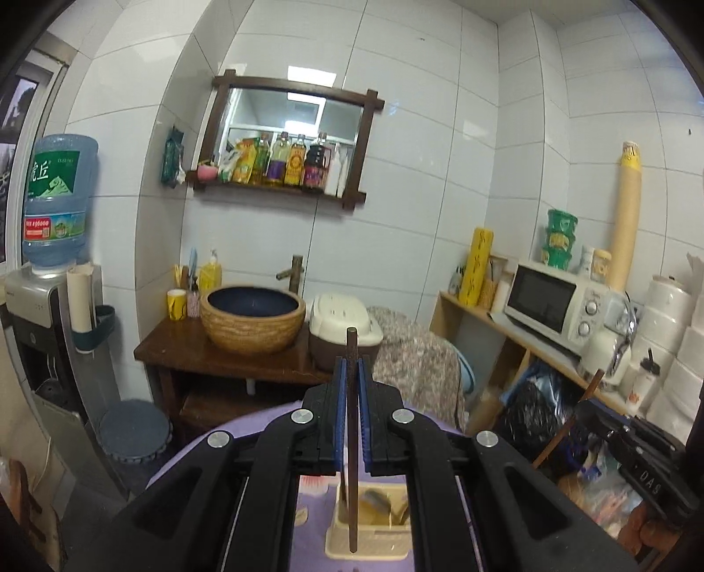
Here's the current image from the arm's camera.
Pixel (362, 89) lies at roughly 98.0 cm from the camera.
The range from the camera to pixel (357, 170) is 107.4 cm.
By my estimate, pixel (514, 322) is 97.8 cm from the camera.
Pixel (375, 310) sits 120.5 cm from the camera.
Measured point to point, pixel (341, 144) and pixel (514, 322) are 106.2 cm apart.
Taking depth into account, pixel (357, 170) and pixel (402, 265) are 49.7 cm apart.
